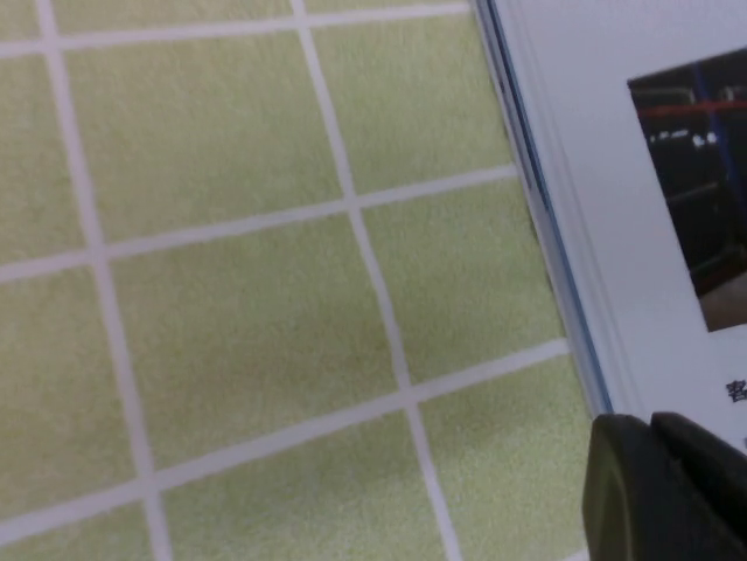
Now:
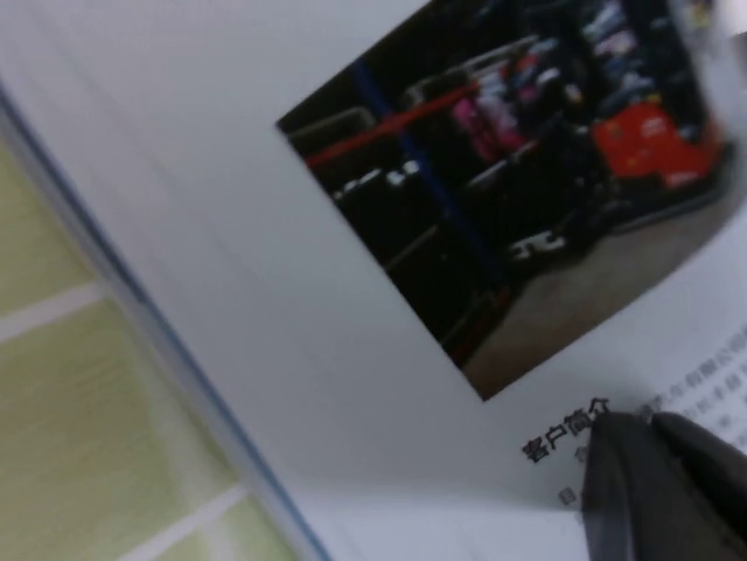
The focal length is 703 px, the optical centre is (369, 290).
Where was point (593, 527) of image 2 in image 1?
on the gripper
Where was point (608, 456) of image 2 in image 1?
on the gripper
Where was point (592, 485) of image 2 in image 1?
on the gripper
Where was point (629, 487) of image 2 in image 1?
on the gripper
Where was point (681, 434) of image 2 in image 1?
on the gripper
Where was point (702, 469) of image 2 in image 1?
on the gripper
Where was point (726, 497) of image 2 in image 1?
on the gripper
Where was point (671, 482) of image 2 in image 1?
on the gripper
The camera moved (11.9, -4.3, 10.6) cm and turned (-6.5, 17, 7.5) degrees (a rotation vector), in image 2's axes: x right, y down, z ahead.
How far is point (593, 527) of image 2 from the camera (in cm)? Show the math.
In image 1: it moves with the camera, so can't triangulate
Depth by eye ≈ 10.9 cm
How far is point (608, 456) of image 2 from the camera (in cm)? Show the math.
In image 1: it moves with the camera, so can't triangulate
Depth by eye ≈ 10.0 cm
